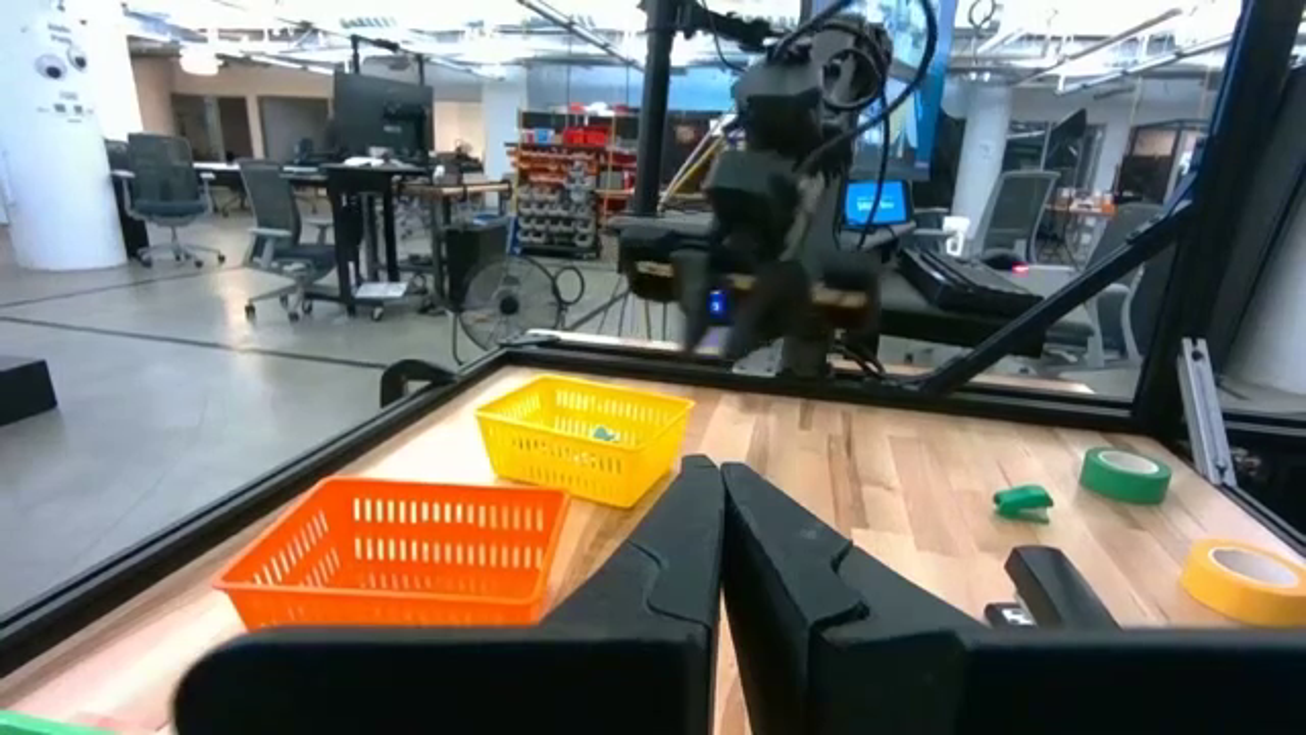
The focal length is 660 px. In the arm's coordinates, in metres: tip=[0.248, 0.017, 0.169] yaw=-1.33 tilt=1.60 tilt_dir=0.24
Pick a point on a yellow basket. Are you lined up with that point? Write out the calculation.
Yellow basket: pixel (609, 452)
Where the gripper would land if lowered vertically: below the image
Offset right in the image ≈ -0.042 m
Offset up in the image ≈ 0.368 m
Image right, in the arm's axes = (cos(yaw), sin(yaw)) = (cos(-1.33), sin(-1.33)) = (0.238, -0.971)
Image up, in the arm's axes = (-sin(yaw), cos(yaw)) = (0.971, 0.238)
Move = offset right × image right + offset up × image up = -0.042 × (0.238, -0.971) + 0.368 × (0.971, 0.238) = (0.347, 0.128) m
New position = tip + move = (0.248, 0.017) + (0.347, 0.128) = (0.595, 0.145) m
Length of the move = √(0.347² + 0.128²) = 0.370 m
Lined up (within 0.02 m)? 0.370 ≥ 0.02, so no
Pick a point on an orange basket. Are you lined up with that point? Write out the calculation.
Orange basket: pixel (388, 552)
Where the gripper would land if lowered vertically: below the image
Offset right in the image ≈ -0.174 m
Offset up in the image ≈ 0.262 m
Image right, in the arm's axes = (cos(yaw), sin(yaw)) = (cos(-1.33), sin(-1.33)) = (0.238, -0.971)
Image up, in the arm's axes = (-sin(yaw), cos(yaw)) = (0.971, 0.238)
Move = offset right × image right + offset up × image up = -0.174 × (0.238, -0.971) + 0.262 × (0.971, 0.238) = (0.213, 0.231) m
New position = tip + move = (0.248, 0.017) + (0.213, 0.231) = (0.461, 0.248) m
Length of the move = √(0.213² + 0.231²) = 0.314 m
Lined up (within 0.02 m)? 0.314 ≥ 0.02, so no
